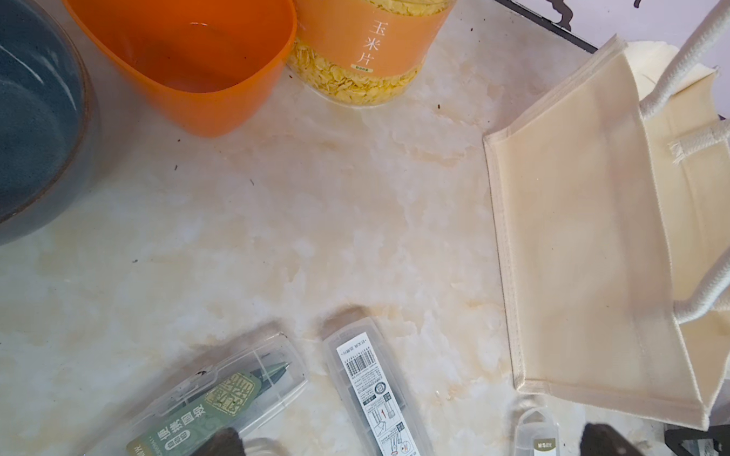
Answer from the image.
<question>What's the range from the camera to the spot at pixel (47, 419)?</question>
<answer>Approximately 223 mm</answer>
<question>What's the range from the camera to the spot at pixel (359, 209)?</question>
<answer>Approximately 309 mm</answer>
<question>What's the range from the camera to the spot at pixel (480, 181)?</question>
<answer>Approximately 351 mm</answer>
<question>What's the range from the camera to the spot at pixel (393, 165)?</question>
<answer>Approximately 328 mm</answer>
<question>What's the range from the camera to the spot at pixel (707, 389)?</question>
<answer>Approximately 181 mm</answer>
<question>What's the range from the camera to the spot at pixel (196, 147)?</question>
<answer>Approximately 286 mm</answer>
